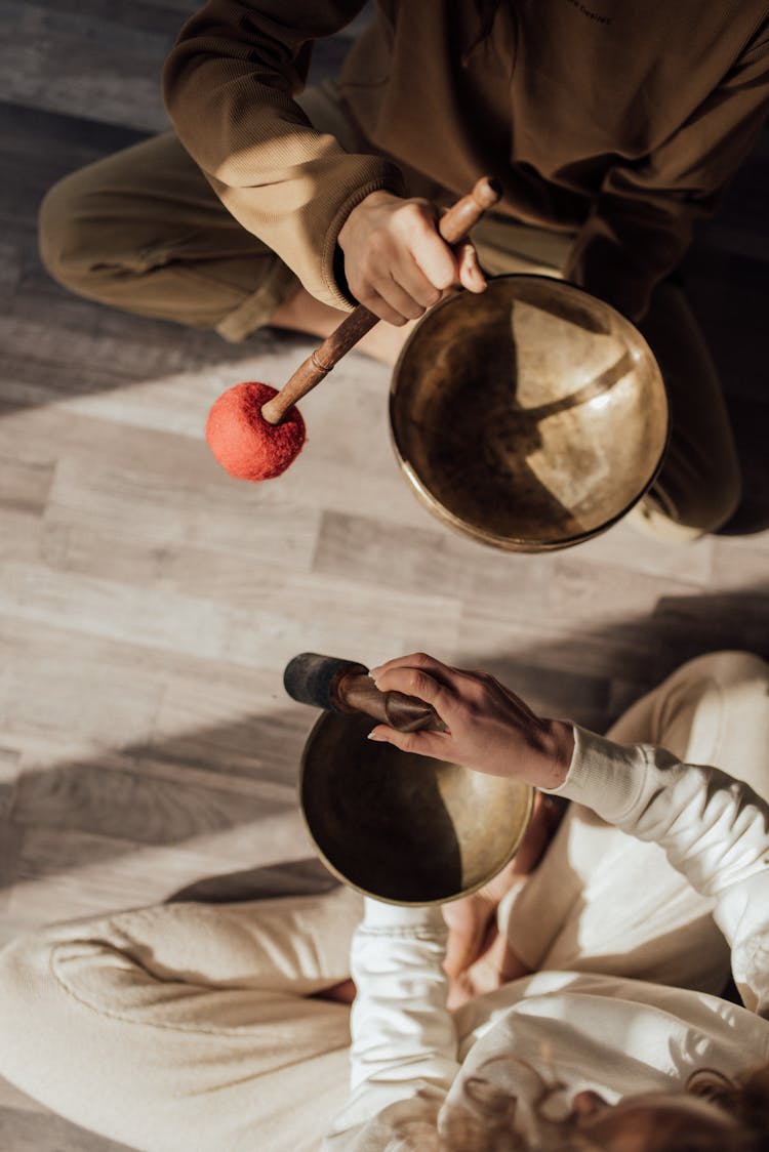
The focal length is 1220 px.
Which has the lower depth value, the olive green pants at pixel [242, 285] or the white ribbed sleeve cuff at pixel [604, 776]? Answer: white ribbed sleeve cuff
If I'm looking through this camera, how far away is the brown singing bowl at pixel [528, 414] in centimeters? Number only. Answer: 93.7
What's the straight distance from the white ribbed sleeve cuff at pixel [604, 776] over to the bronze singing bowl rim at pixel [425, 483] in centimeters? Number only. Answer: 24.6
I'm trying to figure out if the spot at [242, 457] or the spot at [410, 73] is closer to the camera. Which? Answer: spot at [242, 457]
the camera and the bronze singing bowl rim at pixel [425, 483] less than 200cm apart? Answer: Yes
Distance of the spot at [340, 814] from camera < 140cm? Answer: Yes
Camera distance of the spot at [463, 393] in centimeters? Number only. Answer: 92.3
